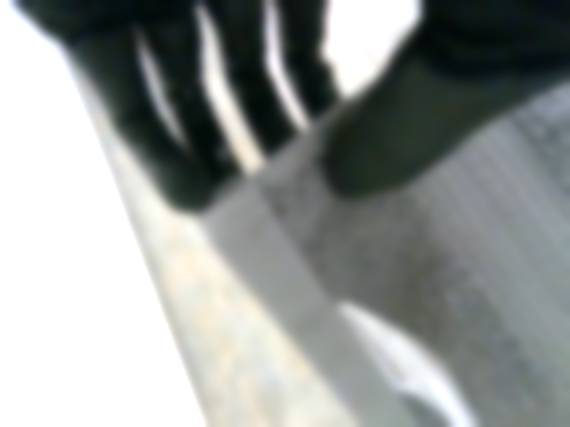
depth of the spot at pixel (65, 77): 72 cm
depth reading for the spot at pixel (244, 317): 57 cm
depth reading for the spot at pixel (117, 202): 66 cm
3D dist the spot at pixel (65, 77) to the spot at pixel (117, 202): 30 cm
